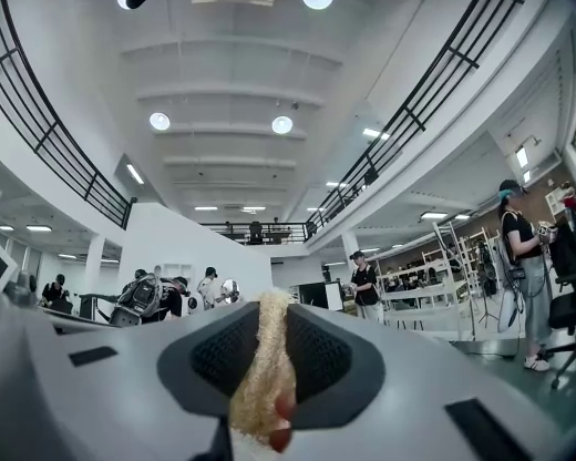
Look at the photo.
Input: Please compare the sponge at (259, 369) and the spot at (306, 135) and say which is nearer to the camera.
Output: The sponge at (259, 369)
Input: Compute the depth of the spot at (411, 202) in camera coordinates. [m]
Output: About 3.03 m
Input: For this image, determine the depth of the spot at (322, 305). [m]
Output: About 1.88 m
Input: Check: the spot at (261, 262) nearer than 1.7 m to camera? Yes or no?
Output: No
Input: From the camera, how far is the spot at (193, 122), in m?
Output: About 3.80 m
